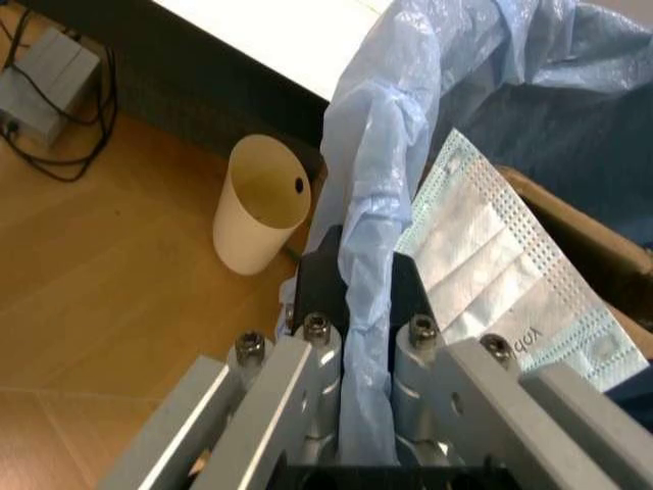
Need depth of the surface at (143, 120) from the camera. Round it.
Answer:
38 inches
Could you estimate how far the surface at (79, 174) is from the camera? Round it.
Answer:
32 inches
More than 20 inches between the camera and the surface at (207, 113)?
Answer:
Yes
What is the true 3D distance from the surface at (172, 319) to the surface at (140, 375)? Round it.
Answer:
5 inches
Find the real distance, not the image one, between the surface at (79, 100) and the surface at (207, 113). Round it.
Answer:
13 inches
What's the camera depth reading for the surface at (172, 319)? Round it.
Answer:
32 inches
